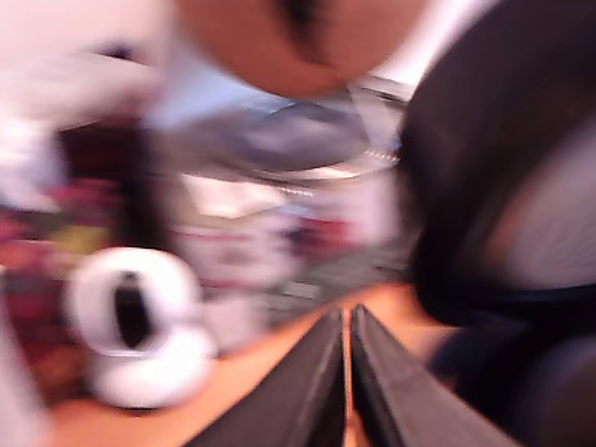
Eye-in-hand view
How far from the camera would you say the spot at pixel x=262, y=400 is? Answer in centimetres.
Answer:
Roughly 9.6 cm from the viewpoint.
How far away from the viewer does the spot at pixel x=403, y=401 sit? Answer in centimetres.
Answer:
It's about 9.4 cm away.
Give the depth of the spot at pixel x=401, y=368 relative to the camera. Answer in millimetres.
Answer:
103 mm from the camera.
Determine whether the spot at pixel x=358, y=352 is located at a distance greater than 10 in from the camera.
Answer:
No
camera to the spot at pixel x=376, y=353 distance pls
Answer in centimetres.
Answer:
Somewhere near 10.9 cm.
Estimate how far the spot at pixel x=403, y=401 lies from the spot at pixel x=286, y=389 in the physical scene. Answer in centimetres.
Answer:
1.7 cm
